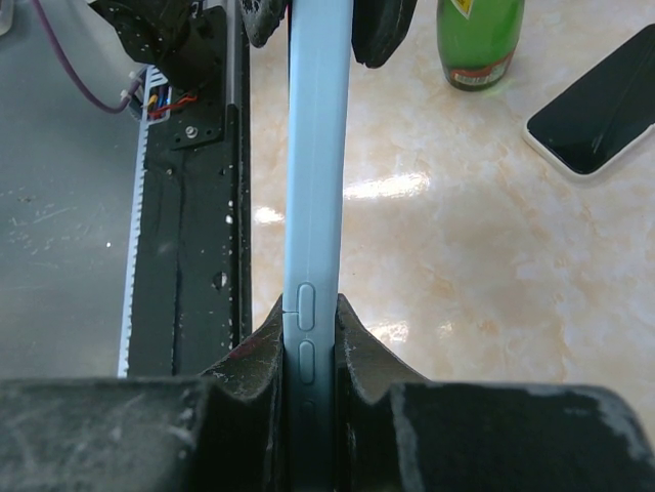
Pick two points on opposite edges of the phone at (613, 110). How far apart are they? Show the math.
Physical span ~ 7.3 cm
Opposite edges: (585, 75), (637, 141)
Span in the image = sqrt((637 - 585)**2 + (141 - 75)**2) = 84 px
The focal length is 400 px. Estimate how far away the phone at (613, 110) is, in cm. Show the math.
Distance = focal length * physical span / span in the image = 400 * 7.3 / 84 = 34.8 cm
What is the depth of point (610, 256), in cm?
31.0
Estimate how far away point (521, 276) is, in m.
0.325
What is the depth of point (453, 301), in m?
0.335
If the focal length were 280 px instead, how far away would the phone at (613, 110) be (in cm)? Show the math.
Distance = focal length * physical span / span in the image = 280 * 7.3 / 84 = 24.3 cm
